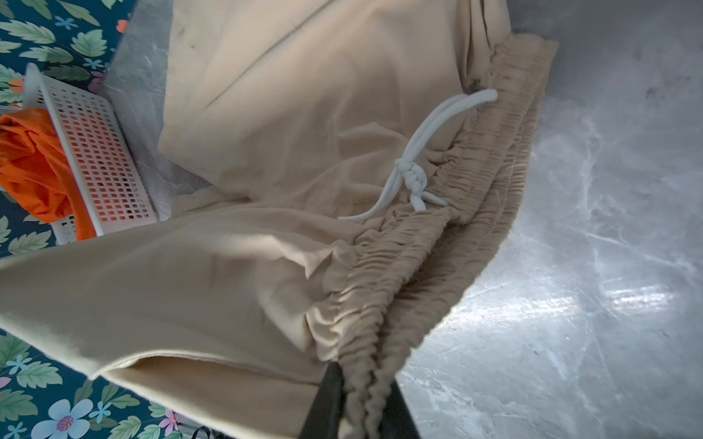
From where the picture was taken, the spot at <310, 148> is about 11.6 inches away.
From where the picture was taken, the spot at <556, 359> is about 8.7 inches away.
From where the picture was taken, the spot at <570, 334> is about 8.3 inches away.
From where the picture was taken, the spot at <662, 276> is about 7.0 inches away.
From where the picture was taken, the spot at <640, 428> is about 7.8 inches away.
